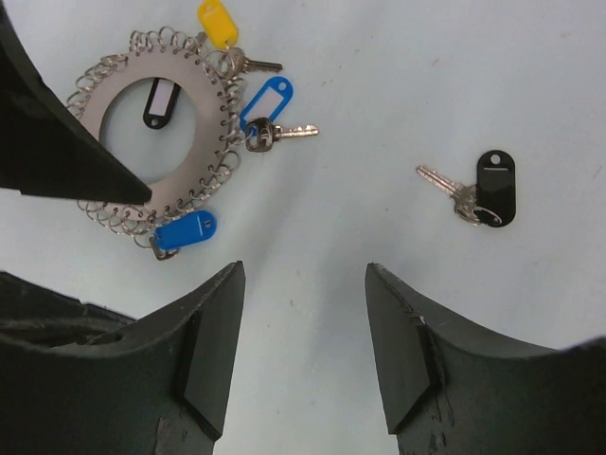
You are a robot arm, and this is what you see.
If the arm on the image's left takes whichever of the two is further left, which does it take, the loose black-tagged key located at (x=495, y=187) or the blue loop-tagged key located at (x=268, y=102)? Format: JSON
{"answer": "the blue loop-tagged key"}

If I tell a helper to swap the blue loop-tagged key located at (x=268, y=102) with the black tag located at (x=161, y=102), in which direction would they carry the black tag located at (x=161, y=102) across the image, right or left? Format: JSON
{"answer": "right"}

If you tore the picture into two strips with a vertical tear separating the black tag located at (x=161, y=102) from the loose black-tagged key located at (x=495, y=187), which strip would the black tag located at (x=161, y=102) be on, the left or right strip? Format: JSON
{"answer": "left"}

